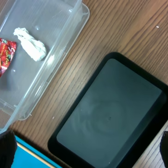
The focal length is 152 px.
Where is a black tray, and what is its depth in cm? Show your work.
Pixel: (114, 105)
Edges: (77, 97), (148, 145)
Span in pixels = √((148 − 77)² + (145 − 97)²) = 86 px
Physical span ≈ 20.4 cm
Depth = focal length × physical span ÷ span in pixels = 152 × 20.4 ÷ 86 = 36.1 cm
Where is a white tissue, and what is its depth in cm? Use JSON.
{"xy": [31, 43], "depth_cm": 33.1}
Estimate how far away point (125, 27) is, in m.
0.35
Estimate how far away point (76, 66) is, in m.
0.37
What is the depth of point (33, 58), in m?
0.34
